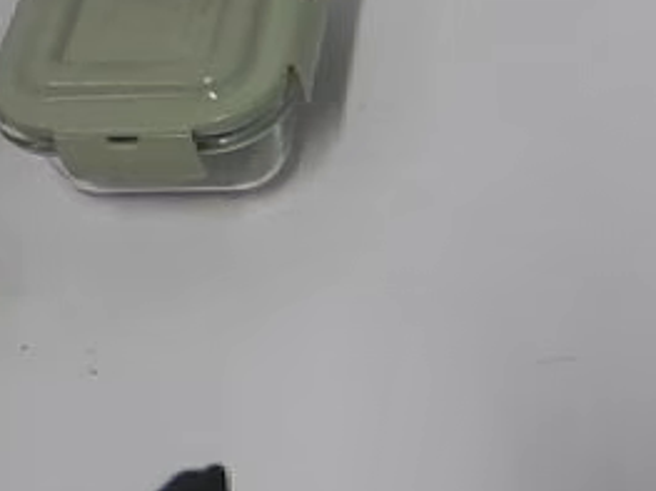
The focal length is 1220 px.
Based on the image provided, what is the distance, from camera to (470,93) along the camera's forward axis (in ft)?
1.520

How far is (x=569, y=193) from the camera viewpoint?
0.426m

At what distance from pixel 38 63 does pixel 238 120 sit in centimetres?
7.2

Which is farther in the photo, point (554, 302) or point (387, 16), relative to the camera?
point (387, 16)

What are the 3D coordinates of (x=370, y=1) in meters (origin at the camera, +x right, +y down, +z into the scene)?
(0.018, -0.099, 0.503)

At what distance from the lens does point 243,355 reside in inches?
16.21

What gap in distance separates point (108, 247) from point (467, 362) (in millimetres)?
140

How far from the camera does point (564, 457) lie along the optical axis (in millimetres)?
365

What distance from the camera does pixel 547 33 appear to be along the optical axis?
47.5cm

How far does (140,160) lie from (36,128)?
0.110 ft

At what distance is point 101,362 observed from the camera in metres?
0.421

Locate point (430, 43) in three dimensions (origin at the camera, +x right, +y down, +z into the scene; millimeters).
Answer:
(40, -79, 483)

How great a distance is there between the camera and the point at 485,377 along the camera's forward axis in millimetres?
388

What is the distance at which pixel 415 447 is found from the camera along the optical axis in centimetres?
37.8

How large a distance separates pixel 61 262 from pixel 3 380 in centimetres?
4.8

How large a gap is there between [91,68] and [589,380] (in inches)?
7.57

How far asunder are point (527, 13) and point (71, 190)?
7.35 inches

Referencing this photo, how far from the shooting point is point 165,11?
1.418 feet

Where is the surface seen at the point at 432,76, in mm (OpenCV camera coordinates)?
(40, -65, 472)
